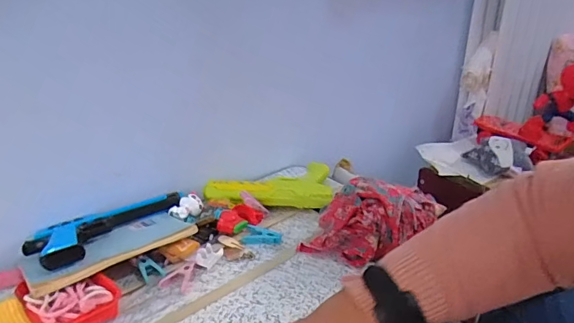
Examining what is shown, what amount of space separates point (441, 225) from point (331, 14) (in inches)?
26.47

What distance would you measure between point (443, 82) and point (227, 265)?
811 millimetres

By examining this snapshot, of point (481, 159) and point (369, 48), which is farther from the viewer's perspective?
point (369, 48)

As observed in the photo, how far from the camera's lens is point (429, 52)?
1.064 metres

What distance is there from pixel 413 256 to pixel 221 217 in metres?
0.317

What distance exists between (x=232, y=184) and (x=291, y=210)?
0.336 feet

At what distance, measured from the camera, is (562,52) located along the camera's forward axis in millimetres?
1117

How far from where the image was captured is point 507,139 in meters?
0.919

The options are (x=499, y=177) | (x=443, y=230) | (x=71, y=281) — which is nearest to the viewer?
(x=443, y=230)

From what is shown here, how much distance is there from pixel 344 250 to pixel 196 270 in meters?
0.194

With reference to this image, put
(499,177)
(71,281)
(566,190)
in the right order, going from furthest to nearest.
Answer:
(499,177), (71,281), (566,190)

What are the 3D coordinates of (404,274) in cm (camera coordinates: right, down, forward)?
(9.6, 9.3, 35.8)

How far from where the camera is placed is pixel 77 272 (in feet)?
1.641

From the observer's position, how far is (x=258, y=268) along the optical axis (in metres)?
0.573

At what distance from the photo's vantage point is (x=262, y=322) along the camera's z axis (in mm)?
487

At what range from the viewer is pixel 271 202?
69.2 cm

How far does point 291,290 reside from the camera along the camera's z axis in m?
0.535

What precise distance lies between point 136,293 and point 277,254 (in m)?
0.187

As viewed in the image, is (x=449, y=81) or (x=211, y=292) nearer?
(x=211, y=292)

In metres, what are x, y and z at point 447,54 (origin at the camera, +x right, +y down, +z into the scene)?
(0.394, -0.263, 1.069)

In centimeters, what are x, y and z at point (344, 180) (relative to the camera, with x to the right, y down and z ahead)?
(12.5, 4.1, 94.9)

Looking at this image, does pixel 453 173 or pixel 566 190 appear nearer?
pixel 566 190

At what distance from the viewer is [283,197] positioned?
687 mm
